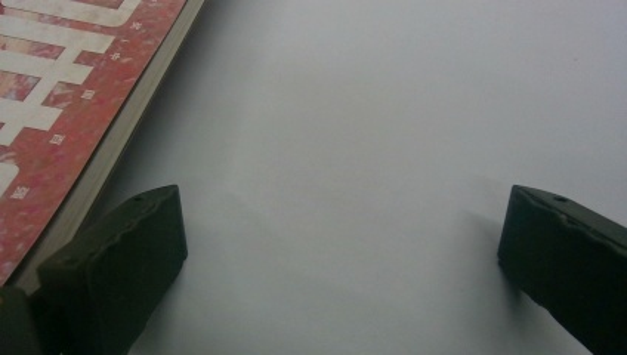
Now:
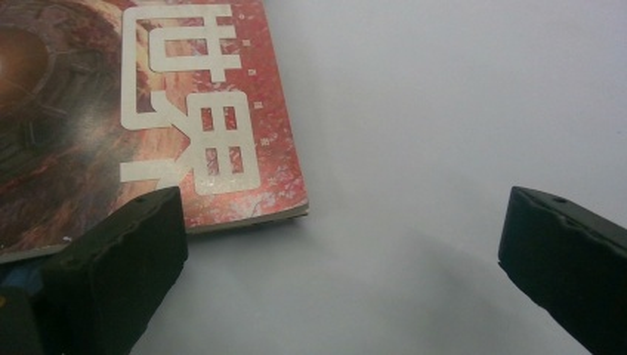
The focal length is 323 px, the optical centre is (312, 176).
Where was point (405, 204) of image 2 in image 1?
[347, 140]
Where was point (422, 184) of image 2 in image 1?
[365, 119]
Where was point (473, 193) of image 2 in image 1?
[421, 125]
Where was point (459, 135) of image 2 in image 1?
[406, 70]
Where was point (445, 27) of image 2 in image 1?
out of view
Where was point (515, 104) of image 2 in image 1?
[467, 37]
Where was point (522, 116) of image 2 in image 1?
[474, 48]
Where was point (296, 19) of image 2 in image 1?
out of view
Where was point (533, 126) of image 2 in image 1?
[485, 58]
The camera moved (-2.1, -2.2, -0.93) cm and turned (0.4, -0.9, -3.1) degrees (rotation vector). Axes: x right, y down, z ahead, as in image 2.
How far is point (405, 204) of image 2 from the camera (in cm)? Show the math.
Match in image 1: (347, 140)
Lens distortion: small
Without the rotation = (347, 140) rotated by (-0.4, 0.9, 3.1) degrees = (354, 144)
Parallax in y = 144 - 204 = -60 px
Pixels from centre = 144 - 176 = -32 px
Depth = (focal length · move down - pixels from centre · move ahead) / parallax = (323 · (-2.2) - (-32) · (-0.93)) / (-60) = (-710.6 - 29.76) / (-60) = -740.36 / (-60) = 12.3 cm
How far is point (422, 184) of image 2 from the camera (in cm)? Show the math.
Match in image 1: (365, 119)
Lens distortion: small
Without the rotation = (365, 119) rotated by (-0.4, 0.9, 3.1) degrees = (373, 124)
Parallax in y = 124 - 184 = -60 px
Pixels from centre = 124 - 176 = -52 px
Depth = (focal length · move down - pixels from centre · move ahead) / parallax = (323 · (-2.2) - (-52) · (-0.93)) / (-60) = (-710.6 - 48.36) / (-60) = -758.96 / (-60) = 12.6 cm
